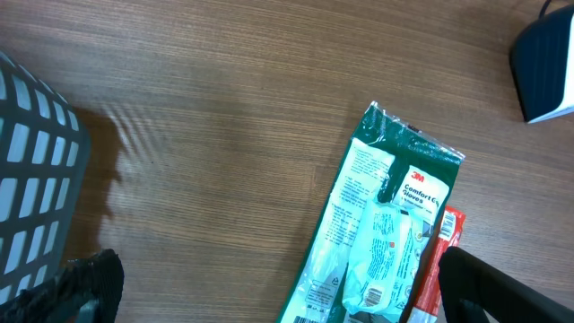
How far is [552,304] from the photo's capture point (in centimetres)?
6.2

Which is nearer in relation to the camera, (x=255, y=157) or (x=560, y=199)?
(x=255, y=157)

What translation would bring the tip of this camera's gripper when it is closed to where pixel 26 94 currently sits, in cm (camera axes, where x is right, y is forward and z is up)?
(-16.8, 9.2, 7.8)

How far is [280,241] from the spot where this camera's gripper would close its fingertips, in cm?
22.5

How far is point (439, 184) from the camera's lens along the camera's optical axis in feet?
1.09

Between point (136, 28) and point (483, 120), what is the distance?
1.388 feet

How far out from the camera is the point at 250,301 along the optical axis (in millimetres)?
304

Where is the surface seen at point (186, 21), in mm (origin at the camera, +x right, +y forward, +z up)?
(-111, 319, 156)

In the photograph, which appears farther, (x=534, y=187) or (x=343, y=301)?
(x=534, y=187)

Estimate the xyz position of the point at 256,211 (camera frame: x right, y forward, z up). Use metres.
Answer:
(-0.033, 0.313, -0.053)

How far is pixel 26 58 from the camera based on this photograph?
0.29 metres

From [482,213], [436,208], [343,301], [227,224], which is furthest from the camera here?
[482,213]

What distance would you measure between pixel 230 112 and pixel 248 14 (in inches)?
4.56

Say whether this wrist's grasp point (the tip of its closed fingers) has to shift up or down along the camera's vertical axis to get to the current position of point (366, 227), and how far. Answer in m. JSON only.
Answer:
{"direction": "down", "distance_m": 0.032}

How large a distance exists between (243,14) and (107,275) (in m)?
0.32

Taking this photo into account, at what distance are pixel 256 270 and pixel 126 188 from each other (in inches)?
6.27

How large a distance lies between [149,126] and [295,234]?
0.632 ft

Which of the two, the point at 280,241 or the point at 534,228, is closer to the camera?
the point at 280,241

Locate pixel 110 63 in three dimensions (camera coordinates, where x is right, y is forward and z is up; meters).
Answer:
(-0.186, 0.304, 0.104)

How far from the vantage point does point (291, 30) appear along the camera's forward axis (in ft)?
1.10

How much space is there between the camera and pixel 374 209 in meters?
0.30

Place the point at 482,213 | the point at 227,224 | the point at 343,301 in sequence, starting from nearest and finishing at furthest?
the point at 343,301 → the point at 227,224 → the point at 482,213

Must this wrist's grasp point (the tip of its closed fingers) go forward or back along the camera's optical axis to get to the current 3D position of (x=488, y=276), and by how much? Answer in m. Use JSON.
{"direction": "back", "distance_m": 0.024}

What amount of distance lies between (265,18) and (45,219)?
28.6cm

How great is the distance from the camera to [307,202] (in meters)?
0.32

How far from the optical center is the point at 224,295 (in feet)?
0.99

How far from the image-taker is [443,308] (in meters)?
0.09
